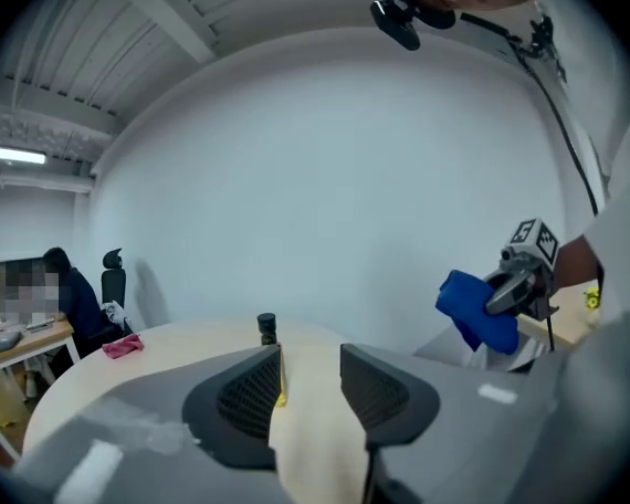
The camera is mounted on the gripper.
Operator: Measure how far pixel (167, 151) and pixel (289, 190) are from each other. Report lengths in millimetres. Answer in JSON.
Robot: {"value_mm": 1176}
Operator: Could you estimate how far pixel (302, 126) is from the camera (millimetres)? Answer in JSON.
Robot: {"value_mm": 854}
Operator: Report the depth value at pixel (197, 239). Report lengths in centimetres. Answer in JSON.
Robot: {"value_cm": 95.5}
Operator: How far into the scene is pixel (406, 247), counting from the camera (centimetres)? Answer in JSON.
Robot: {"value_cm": 84.2}
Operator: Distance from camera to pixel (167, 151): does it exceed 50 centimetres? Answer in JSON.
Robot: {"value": true}
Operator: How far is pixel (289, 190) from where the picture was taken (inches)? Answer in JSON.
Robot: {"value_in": 34.7}
